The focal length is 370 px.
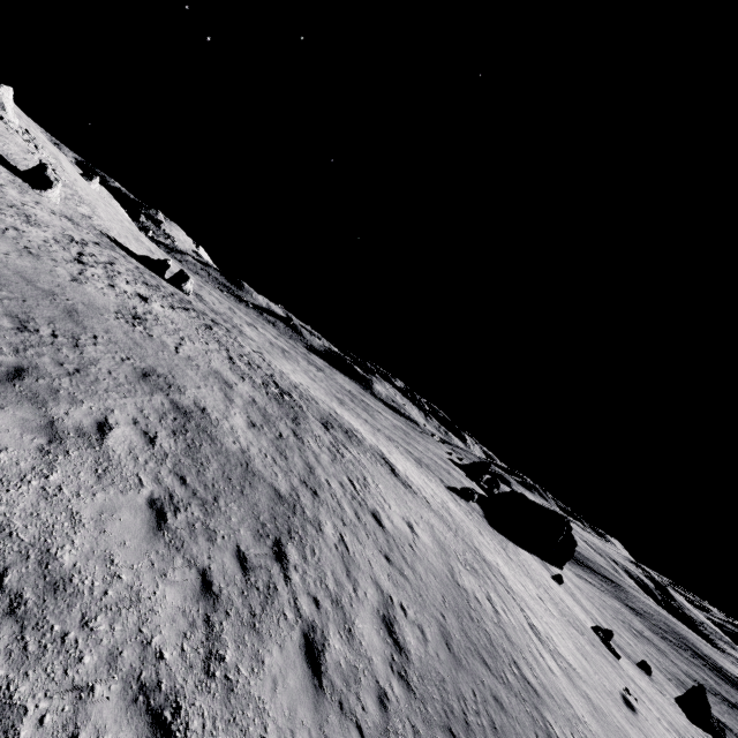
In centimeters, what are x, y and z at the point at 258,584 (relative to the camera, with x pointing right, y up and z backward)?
(-229, -446, -766)

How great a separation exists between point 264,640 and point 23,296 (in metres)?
11.2

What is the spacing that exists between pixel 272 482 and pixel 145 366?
572cm

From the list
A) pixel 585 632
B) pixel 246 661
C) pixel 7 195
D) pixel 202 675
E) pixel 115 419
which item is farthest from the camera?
pixel 585 632

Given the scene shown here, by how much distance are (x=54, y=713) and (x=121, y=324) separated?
12865 millimetres

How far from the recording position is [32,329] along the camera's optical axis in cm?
940

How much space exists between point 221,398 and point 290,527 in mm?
6683

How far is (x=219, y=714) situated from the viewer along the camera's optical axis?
523 cm

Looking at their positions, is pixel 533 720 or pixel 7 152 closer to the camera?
pixel 533 720

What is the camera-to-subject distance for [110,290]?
17.1 metres

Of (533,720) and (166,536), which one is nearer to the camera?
(166,536)

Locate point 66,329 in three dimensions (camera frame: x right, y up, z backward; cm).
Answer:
(-868, 114, -1058)

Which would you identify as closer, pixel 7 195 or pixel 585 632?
pixel 7 195

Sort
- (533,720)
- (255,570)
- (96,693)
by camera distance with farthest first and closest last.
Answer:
(533,720), (255,570), (96,693)

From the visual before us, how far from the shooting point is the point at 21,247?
13945mm

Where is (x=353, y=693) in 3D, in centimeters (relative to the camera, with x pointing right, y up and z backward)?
(-30, -636, -723)

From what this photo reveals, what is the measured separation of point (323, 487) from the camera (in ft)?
45.6

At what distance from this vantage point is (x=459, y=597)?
14.5 metres

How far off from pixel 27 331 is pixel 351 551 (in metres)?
10.5

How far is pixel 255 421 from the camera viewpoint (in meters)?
15.0

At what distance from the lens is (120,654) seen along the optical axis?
4.93 m

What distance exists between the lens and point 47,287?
1223 cm

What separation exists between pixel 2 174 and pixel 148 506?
3322cm
